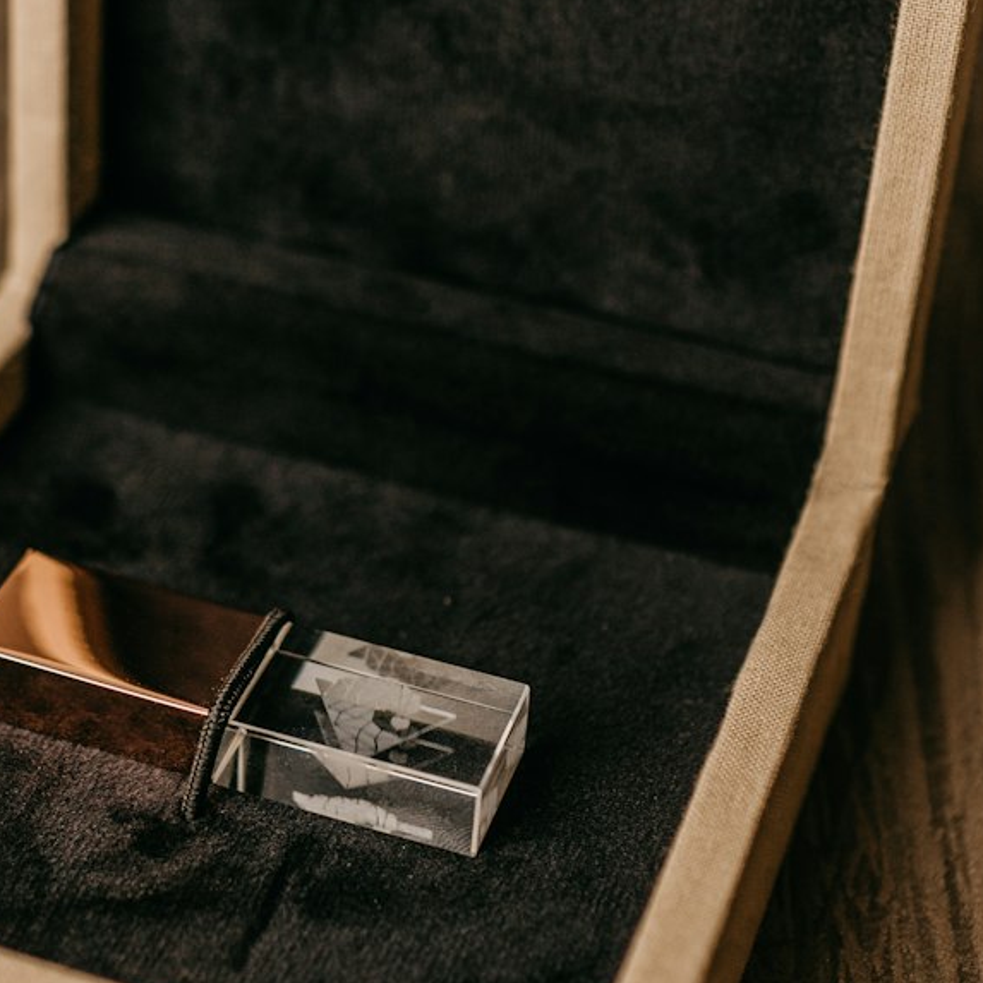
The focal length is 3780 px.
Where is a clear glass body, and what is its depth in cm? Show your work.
Location: (376, 740)
Endpoints: (234, 716), (517, 760)
Apparent size = sqrt((517 - 234)**2 + (760 - 716)**2) = 286 px
Real size ~ 2.8 cm
Depth = focal length * real size / apparent size = 3780 * 2.8 / 286 = 37.0 cm
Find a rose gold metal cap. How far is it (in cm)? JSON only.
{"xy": [102, 659], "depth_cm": 37.6}
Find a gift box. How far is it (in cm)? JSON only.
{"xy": [378, 337], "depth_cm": 41.6}
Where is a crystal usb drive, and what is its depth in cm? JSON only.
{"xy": [247, 702], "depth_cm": 37.3}
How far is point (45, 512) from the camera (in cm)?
41.2
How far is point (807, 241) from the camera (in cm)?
40.4
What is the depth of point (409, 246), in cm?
42.2
